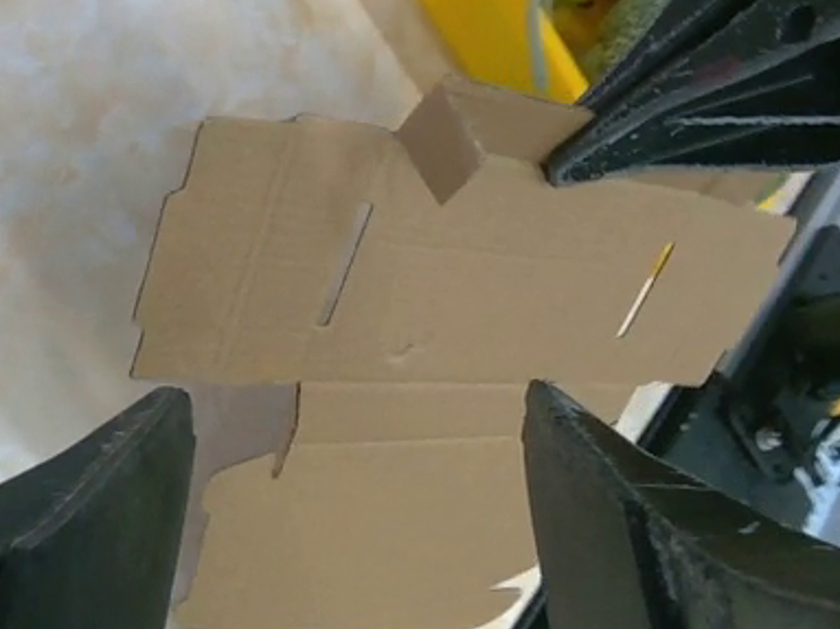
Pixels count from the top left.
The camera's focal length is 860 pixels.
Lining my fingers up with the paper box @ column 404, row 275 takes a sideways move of 14 mm right.
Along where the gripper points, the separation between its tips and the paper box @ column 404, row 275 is 77 mm.
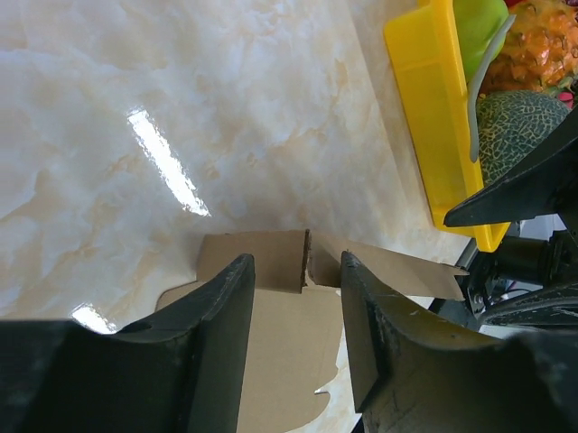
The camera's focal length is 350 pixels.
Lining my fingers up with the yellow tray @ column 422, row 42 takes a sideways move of 98 mm right.
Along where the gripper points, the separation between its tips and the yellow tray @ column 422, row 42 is 201 mm.
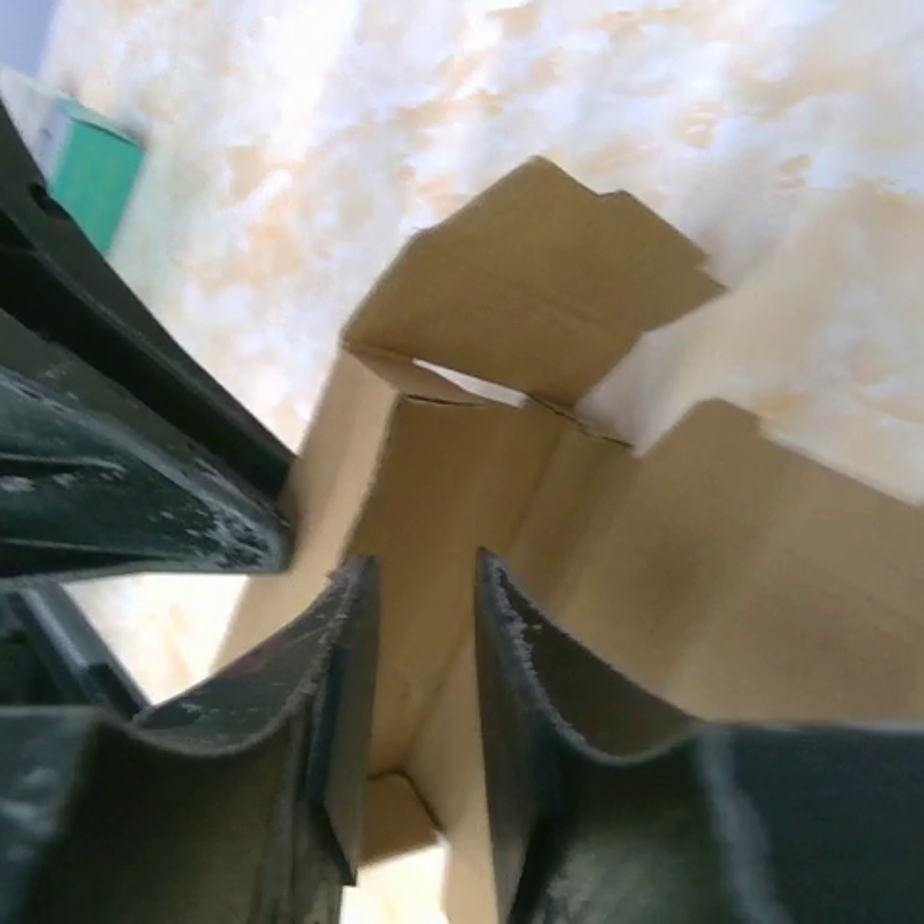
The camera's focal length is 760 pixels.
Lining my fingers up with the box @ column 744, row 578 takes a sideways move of 72 mm right.
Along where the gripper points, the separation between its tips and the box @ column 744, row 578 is 11 mm.
